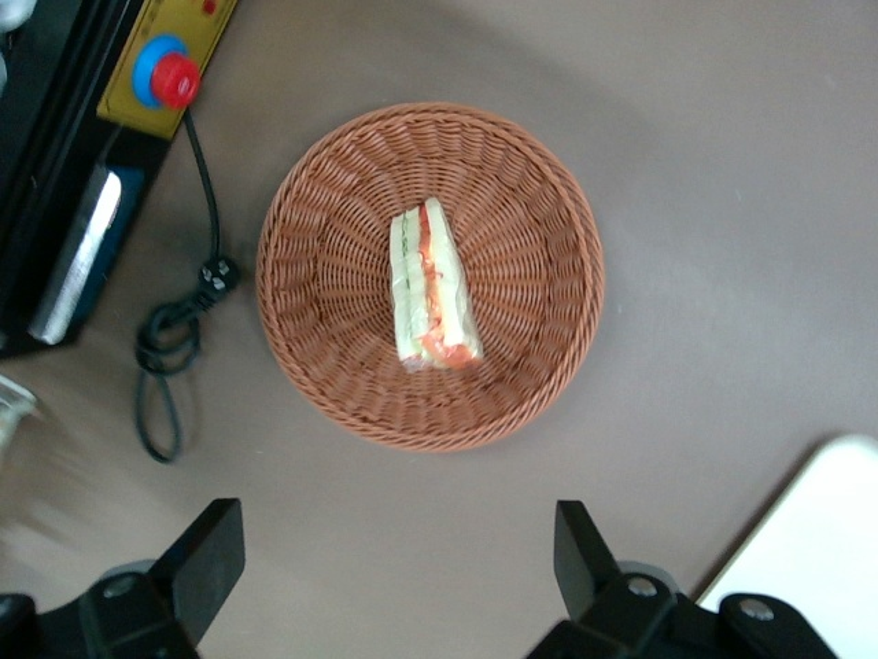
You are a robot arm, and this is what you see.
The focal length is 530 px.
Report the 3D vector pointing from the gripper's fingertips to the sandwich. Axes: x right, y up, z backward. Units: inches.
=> (0.2, 3.6, -9.3)
